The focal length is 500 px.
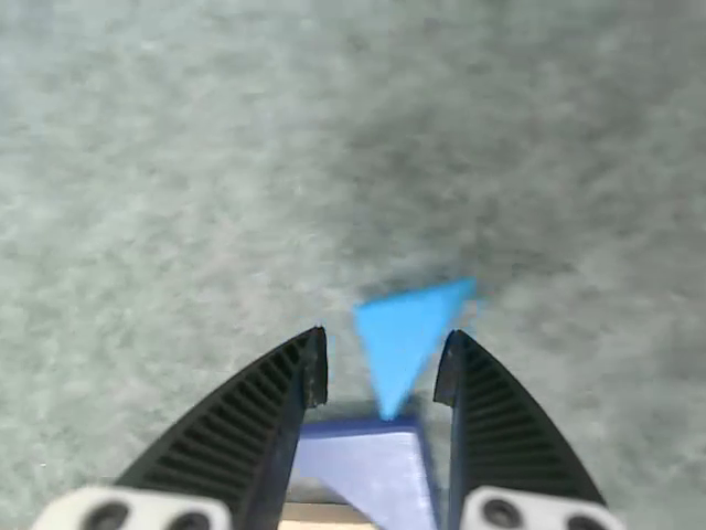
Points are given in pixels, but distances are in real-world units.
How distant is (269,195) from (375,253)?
36 mm

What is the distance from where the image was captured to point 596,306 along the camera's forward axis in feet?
0.436

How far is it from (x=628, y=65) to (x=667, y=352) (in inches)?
2.90

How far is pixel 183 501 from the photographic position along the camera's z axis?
0.074 metres

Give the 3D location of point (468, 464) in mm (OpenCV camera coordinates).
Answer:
(18, 34, 85)

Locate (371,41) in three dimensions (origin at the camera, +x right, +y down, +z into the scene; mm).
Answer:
(2, -60, 134)

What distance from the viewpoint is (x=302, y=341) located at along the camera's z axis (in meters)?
0.120

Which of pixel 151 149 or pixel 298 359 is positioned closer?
pixel 298 359

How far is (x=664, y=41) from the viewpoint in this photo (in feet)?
0.389

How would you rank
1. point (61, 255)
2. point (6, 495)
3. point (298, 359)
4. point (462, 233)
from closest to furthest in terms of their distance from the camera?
point (298, 359), point (462, 233), point (61, 255), point (6, 495)

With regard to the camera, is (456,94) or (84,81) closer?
(456,94)

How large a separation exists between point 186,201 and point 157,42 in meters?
0.047

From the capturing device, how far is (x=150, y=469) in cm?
8.1

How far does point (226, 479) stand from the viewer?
3.21 inches

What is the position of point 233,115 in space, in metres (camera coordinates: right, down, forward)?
(-0.039, -0.044, 0.147)

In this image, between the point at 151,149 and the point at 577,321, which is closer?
the point at 577,321

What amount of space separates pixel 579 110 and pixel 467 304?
0.058m

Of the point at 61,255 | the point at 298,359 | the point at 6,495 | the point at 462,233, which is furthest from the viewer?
the point at 6,495

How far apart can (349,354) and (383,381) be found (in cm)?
1.5

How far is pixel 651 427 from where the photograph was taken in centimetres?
13.5

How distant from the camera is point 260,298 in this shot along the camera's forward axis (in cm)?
15.6

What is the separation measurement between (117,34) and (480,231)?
0.124m

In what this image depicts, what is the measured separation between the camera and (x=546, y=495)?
78mm
